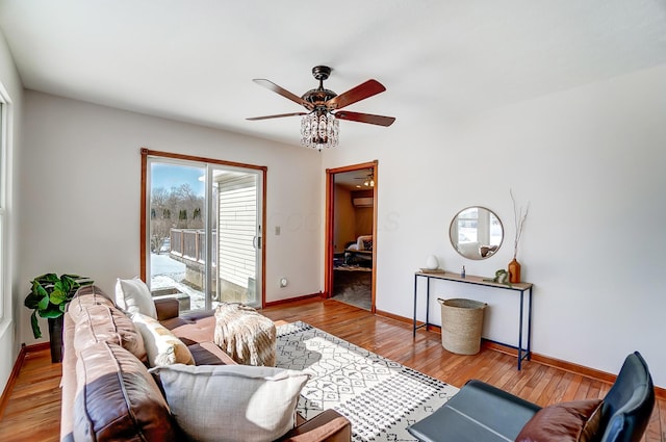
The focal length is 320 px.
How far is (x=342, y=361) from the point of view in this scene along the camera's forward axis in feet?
9.70

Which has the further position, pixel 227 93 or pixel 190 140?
pixel 190 140

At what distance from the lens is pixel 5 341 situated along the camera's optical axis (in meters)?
2.36

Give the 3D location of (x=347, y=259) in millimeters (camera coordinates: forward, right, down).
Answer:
(8477, 375, 1027)

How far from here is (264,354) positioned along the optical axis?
8.00 ft

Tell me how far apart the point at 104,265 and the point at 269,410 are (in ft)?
10.9

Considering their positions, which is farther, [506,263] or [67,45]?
[506,263]

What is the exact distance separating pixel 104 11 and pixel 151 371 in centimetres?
206

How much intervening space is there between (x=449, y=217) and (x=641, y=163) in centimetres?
169

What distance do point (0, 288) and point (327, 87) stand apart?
307cm

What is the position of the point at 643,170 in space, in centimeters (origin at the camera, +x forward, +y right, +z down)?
(256, 250, -41)

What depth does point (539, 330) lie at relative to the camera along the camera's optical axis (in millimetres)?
3088

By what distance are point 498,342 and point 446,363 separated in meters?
0.77

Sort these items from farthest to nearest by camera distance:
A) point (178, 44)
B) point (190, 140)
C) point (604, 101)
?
point (190, 140) → point (604, 101) → point (178, 44)

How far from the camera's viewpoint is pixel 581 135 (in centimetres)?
285

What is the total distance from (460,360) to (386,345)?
2.41 feet

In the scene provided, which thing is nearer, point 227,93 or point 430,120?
point 227,93

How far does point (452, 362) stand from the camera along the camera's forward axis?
303 centimetres

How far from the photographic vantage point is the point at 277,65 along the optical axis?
2.50 meters

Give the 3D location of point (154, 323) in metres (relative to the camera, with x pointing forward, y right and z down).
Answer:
(1.80, -1.01, 0.58)

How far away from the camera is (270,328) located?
98.3 inches

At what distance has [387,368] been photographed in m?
2.84

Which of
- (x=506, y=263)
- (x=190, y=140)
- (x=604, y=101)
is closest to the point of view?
(x=604, y=101)
